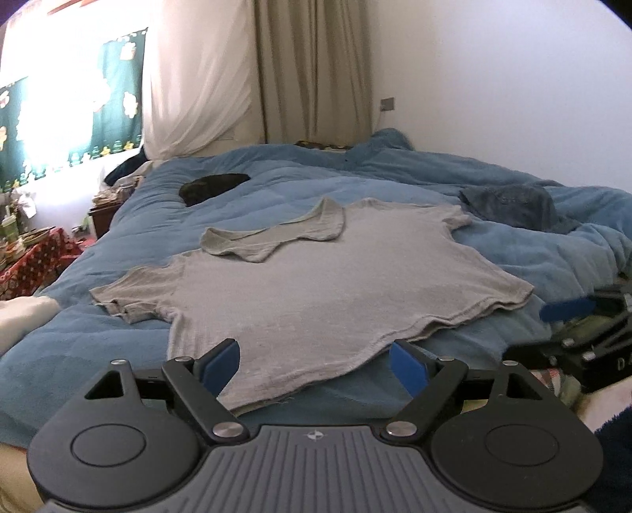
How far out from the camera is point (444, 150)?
4.434 ft

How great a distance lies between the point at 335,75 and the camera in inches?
68.08

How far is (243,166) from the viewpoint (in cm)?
146.1

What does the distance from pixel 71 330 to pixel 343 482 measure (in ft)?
1.09

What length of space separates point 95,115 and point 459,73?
227.8 cm

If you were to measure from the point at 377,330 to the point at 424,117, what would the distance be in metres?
1.59

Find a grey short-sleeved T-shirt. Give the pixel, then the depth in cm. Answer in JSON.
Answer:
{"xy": [316, 284], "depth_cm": 35.7}

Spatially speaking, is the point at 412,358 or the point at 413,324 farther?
the point at 413,324

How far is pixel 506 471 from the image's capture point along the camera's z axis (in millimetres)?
40

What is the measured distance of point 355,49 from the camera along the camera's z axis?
162.8 centimetres

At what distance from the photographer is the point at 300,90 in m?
1.72

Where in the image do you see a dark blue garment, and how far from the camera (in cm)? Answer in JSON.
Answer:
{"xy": [514, 205], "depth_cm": 52.6}

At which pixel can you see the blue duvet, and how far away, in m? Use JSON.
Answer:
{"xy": [99, 336], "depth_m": 0.227}

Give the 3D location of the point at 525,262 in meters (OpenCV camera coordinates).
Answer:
(0.292, -0.019, 0.332)

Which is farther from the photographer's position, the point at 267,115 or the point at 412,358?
the point at 267,115

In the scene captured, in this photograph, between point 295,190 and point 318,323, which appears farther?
point 295,190

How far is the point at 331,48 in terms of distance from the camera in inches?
63.93

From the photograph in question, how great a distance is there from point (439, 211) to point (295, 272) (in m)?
0.30

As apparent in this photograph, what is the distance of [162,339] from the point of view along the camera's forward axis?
0.814 feet

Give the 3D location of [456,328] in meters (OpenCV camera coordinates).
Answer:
(0.138, 0.052, 0.259)
